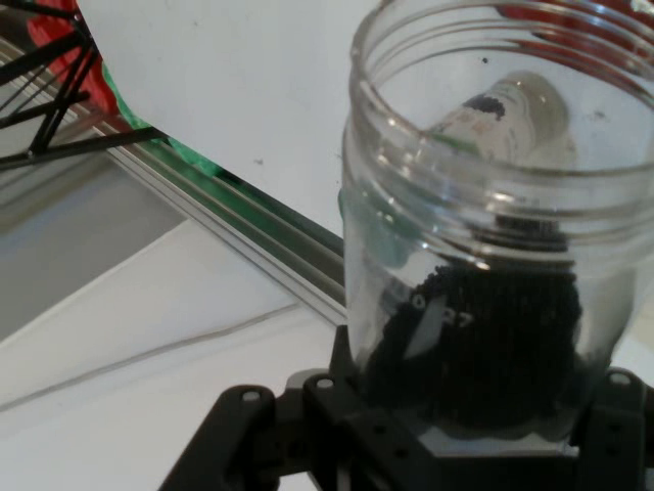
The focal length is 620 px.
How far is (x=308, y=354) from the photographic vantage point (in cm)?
67.0

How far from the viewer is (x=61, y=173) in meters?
1.045

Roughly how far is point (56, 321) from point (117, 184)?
10.99 inches

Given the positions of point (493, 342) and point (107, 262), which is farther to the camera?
point (107, 262)

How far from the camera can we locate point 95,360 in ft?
2.388

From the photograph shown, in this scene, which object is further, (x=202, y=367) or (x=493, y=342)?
(x=202, y=367)

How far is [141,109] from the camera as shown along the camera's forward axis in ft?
2.361

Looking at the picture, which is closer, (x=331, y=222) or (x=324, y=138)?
(x=324, y=138)

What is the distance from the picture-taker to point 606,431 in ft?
0.371

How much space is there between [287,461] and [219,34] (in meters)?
0.402

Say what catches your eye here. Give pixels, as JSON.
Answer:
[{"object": "jar", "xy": [480, 235]}]

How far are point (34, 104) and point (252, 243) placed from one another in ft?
1.868

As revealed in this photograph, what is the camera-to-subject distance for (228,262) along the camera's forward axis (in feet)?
2.630

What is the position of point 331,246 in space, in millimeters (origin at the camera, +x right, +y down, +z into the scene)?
(5, 1, 693)

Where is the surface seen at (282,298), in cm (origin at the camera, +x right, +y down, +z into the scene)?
(-5.3, 6.3, 73.2)

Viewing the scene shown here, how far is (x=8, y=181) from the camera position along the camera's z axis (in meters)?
1.053

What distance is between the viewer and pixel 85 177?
102.7cm

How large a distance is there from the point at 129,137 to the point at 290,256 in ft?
0.816
